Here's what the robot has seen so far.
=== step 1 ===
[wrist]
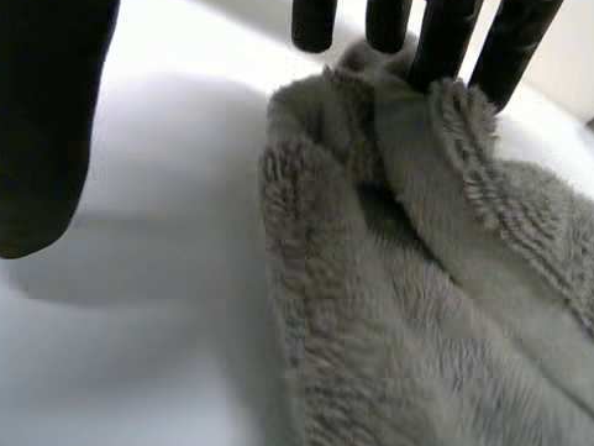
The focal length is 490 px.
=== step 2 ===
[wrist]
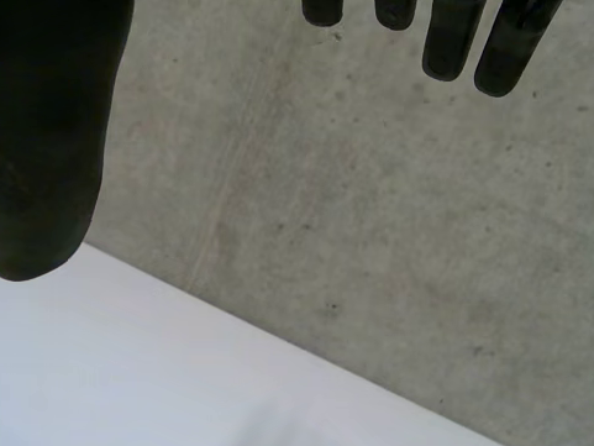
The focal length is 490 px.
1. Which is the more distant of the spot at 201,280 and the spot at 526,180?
The spot at 201,280.
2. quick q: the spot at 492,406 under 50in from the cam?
Yes.
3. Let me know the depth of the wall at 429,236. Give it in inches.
26in.
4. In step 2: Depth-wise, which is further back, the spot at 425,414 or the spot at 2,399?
The spot at 425,414.
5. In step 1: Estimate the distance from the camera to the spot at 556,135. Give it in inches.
22in.
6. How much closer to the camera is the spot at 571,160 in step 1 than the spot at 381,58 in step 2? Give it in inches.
5in.
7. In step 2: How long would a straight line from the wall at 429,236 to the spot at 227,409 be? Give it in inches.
13in.
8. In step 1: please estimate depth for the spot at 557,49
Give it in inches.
25in.
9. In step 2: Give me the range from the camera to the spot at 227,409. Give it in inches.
21in.
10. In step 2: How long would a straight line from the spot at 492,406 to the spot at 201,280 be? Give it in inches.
18in.
